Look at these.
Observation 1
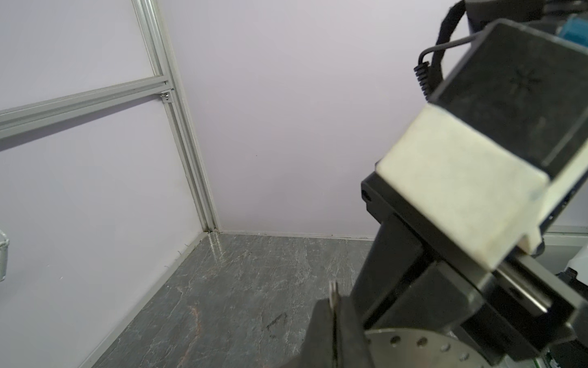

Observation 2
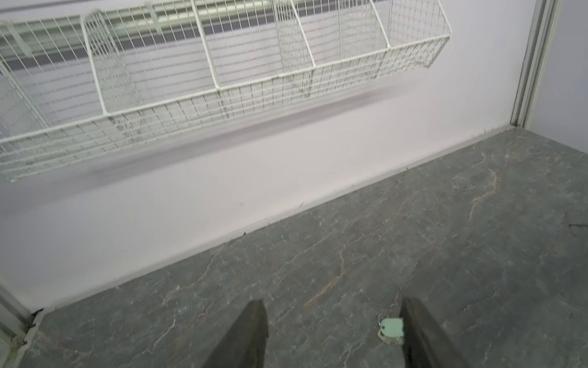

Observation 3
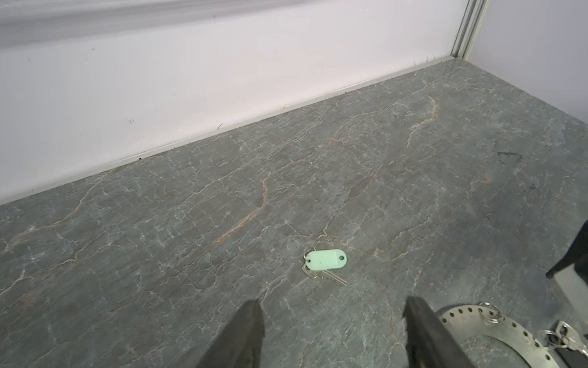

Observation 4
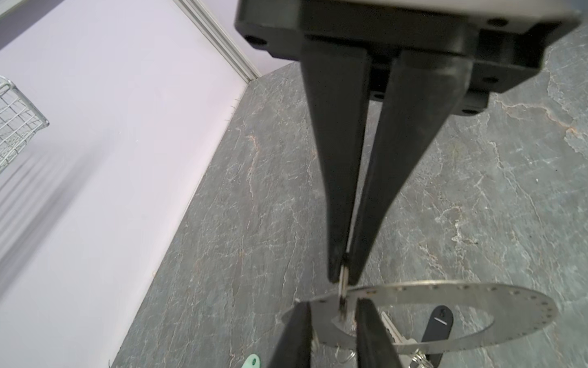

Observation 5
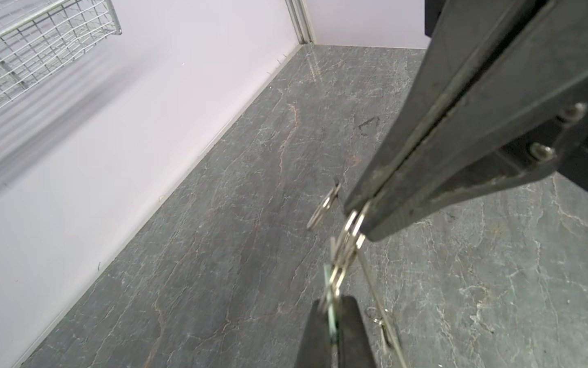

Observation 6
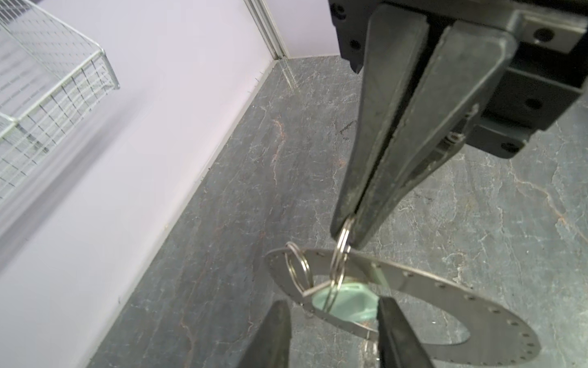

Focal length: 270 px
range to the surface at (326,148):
52.9 cm
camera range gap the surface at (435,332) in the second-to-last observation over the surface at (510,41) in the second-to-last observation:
21.6 cm
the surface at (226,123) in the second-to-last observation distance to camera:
62.5 cm
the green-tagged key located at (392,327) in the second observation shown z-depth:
37.7 cm
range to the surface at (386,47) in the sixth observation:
9.0 cm
